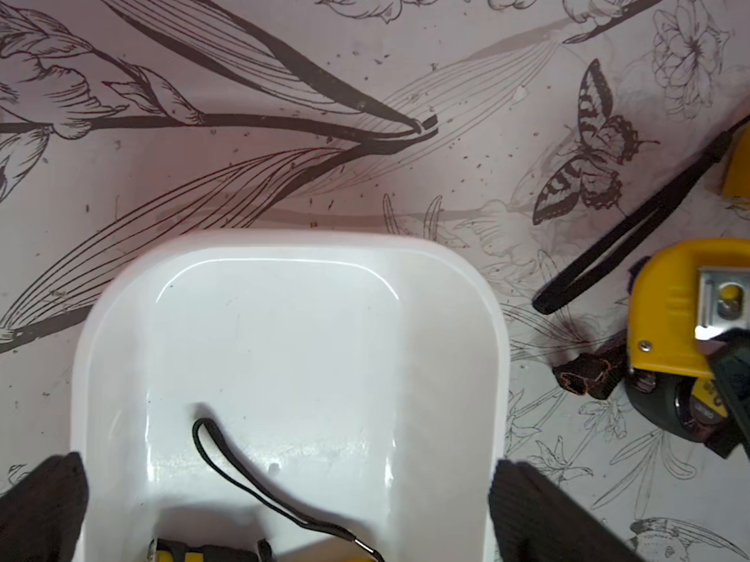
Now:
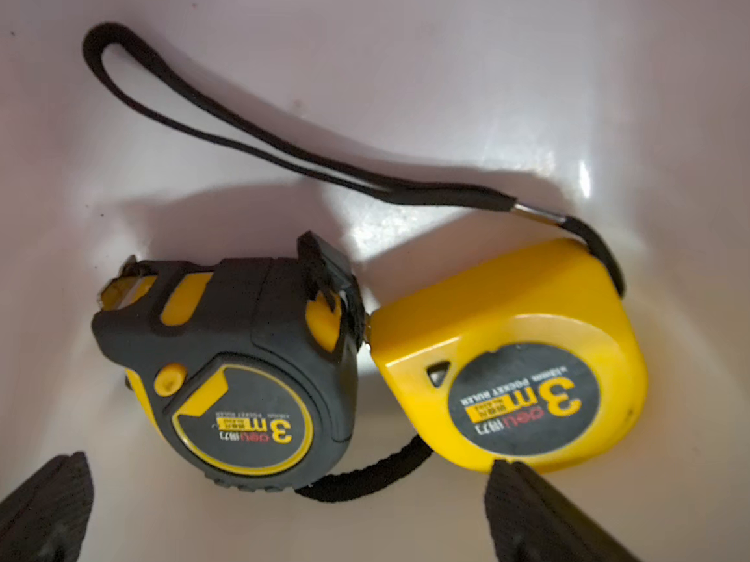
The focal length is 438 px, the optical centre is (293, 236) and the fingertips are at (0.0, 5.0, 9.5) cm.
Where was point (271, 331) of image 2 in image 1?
out of view
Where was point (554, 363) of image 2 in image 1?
out of view
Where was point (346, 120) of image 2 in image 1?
[293, 483]
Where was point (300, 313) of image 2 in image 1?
out of view
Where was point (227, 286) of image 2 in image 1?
out of view
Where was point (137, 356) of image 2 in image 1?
out of view
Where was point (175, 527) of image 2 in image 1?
out of view
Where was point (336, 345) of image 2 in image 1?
out of view
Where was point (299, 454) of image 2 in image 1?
out of view
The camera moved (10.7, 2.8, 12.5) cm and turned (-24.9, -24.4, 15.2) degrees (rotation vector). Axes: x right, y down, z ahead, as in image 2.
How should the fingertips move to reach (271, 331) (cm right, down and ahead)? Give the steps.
Same point in image 1: out of view, so can't triangulate
Estimated depth ≈ 10.6 cm
Right of the camera ≈ -0.5 cm
Down from the camera ≈ 2.1 cm
From the fingertips = (right, down, depth) - fingertips = (-0.5, 2.1, 10.6) - (0.0, 5.0, 9.5) = (-0.5, -2.9, 1.1) cm
Is that point where the fingertips would close? no
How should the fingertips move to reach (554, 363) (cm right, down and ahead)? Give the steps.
Same point in image 1: out of view, so can't triangulate
Estimated depth ≈ 10.5 cm
Right of the camera ≈ 6.3 cm
Down from the camera ≈ 2.9 cm
From the fingertips = (right, down, depth) - fingertips = (6.3, 2.9, 10.5) - (0.0, 5.0, 9.5) = (6.3, -2.1, 1.0) cm
Is that point where the fingertips would close? no
